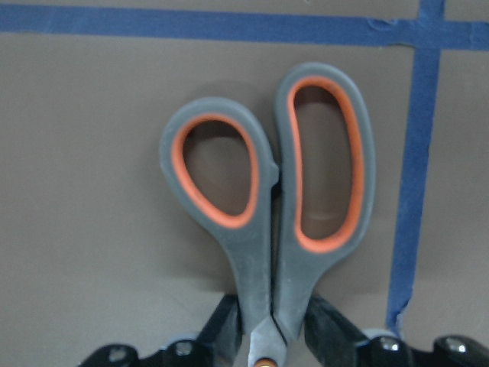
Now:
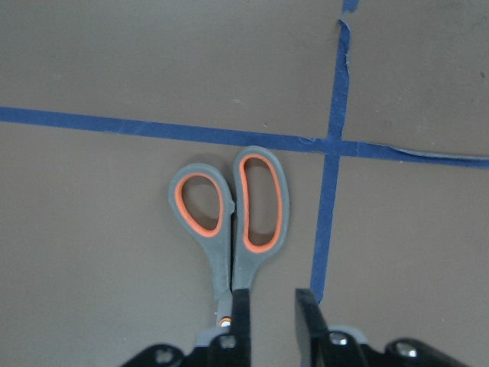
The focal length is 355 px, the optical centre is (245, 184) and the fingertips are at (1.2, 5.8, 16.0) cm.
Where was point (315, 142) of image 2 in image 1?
[398, 27]
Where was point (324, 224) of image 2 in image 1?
[414, 173]
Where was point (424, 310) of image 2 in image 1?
out of view
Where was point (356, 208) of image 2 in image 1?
[468, 141]
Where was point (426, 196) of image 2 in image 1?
out of view
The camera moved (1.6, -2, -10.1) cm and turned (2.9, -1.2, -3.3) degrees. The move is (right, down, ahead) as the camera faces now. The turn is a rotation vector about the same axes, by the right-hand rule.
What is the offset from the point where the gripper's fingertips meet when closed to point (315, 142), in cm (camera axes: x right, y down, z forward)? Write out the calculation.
Match in image 1: (398, 27)
Lens distortion: small
Without the rotation = (398, 27) rotated by (-2.9, 1.2, 3.3) degrees = (412, 56)
Parallax in x = 412 − 315 = 97 px
Pixels from centre = 412 − 245 = 167 px
Depth = (focal length × move right − pixels from centre × move ahead) / parallax = (355 × 1.6 − 167 × (-10.1)) / 97 = (568 − (-1686.7)) / 97 = 2254.7 / 97 = 23.2 cm
Right of the camera = (x − centre x) × depth / focal length = (315 − 245) × 23.2 / 355 = 4.6 cm
Down from the camera = (y − centre y) × depth / focal length = (142 − 184) × 23.2 / 355 = -2.7 cm
From the fingertips = (right, down, depth) − fingertips = (4.6, -2.7, 23.2) − (1.2, 5.8, 16.0) = (3.4, -8.5, 7.2) cm
Between the fingers? no
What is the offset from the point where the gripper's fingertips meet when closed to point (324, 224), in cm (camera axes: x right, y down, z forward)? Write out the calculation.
Match in image 1: (414, 173)
Lens distortion: small
Without the rotation = (414, 173) rotated by (-2.9, 1.2, 3.3) degrees = (423, 201)
Parallax in x = 423 − 324 = 99 px
Pixels from centre = 423 − 245 = 178 px
Depth = (focal length × move right − pixels from centre × move ahead) / parallax = (355 × 1.6 − 178 × (-10.1)) / 99 = (568 − (-1797.8)) / 99 = 2365.8 / 99 = 23.9 cm
Right of the camera = (x − centre x) × depth / focal length = (324 − 245) × 23.9 / 355 = 5.3 cm
Down from the camera = (y − centre y) × depth / focal length = (224 − 184) × 23.9 / 355 = 2.7 cm
From the fingertips = (right, down, depth) − fingertips = (5.3, 2.7, 23.9) − (1.2, 5.8, 16.0) = (4.1, -3.1, 7.9) cm
Between the fingers? no
